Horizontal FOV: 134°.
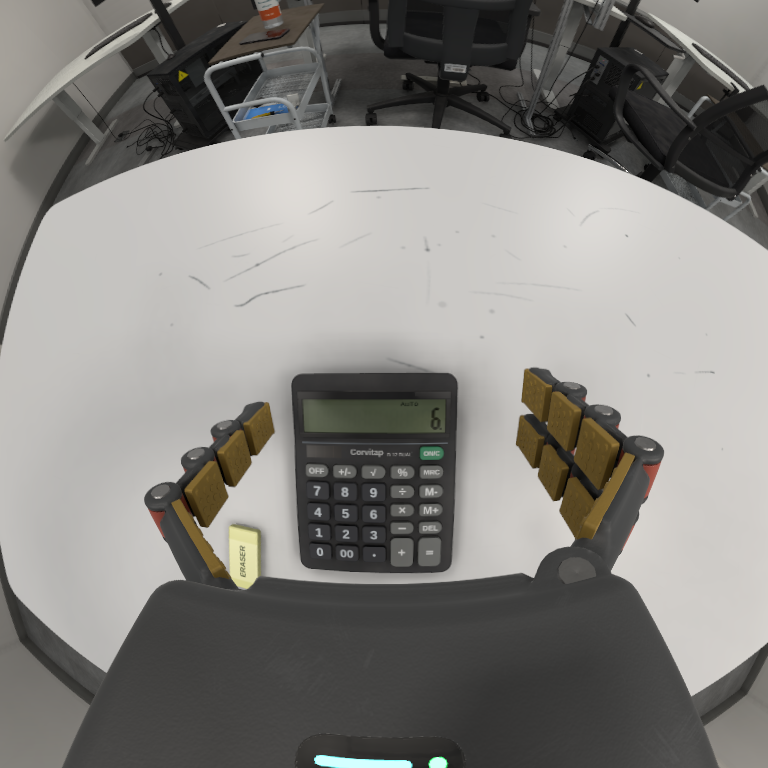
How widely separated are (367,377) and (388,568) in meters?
0.146

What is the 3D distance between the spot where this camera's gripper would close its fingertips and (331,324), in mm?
124

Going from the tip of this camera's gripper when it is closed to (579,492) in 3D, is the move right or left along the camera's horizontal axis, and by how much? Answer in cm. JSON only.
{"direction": "right", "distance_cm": 6.6}

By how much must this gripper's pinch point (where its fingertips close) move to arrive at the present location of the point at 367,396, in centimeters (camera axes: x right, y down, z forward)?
(-1.7, -0.6, 5.7)

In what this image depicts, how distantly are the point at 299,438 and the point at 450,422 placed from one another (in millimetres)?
109

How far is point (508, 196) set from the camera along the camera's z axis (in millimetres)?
275

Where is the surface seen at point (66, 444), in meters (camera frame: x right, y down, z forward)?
(-0.385, 0.073, 0.262)

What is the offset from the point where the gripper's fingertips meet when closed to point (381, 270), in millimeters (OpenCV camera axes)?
(-8, -111, 100)

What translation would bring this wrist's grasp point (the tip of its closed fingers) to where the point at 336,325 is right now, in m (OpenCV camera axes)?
(-0.044, -0.063, 0.095)

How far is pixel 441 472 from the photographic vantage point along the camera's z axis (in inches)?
8.82

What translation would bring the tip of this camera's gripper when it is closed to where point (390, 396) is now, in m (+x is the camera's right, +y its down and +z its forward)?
(-0.001, -0.007, 0.056)

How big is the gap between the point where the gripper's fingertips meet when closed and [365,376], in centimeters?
6.3

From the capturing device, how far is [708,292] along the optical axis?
9.93 inches

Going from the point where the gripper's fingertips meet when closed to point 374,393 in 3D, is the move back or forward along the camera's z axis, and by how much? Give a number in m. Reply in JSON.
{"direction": "forward", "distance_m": 0.056}

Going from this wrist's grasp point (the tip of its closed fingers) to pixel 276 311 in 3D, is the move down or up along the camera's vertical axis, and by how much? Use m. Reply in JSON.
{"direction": "up", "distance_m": 0.077}

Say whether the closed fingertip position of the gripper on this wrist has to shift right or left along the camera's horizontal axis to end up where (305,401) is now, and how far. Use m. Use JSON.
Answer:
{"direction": "left", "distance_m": 0.062}

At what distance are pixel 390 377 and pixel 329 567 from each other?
0.154 m

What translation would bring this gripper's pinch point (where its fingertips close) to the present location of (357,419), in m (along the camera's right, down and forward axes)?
(-0.024, 0.010, 0.061)

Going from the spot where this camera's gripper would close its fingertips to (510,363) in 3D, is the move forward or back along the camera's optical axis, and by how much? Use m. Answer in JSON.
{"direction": "forward", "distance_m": 0.084}

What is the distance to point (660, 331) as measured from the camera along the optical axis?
249 millimetres
